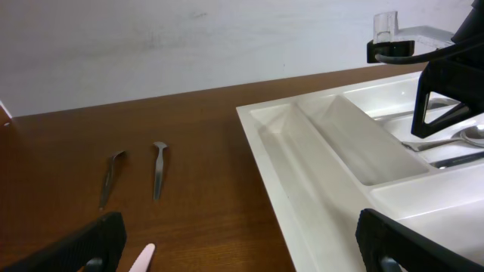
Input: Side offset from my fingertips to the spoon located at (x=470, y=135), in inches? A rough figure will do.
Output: That's 13 in to the right.
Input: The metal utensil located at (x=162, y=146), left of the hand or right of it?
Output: I'd say left.
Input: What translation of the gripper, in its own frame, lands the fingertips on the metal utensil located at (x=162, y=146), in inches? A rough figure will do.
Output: It's 6 in to the left, 5 in down and 12 in forward in the gripper's frame.
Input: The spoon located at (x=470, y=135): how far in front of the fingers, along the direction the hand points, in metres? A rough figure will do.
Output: The spoon located at (x=470, y=135): 0.24 m.
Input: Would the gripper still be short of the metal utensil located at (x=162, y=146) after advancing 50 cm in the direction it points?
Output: Nope.
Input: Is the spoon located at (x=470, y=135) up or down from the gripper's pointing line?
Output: In the gripper's own frame, the vertical direction toward the spoon located at (x=470, y=135) is down.
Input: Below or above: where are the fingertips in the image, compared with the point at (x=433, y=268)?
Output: The fingertips appear above the point at (x=433, y=268) in the image.
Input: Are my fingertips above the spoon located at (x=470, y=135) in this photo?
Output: Nope.
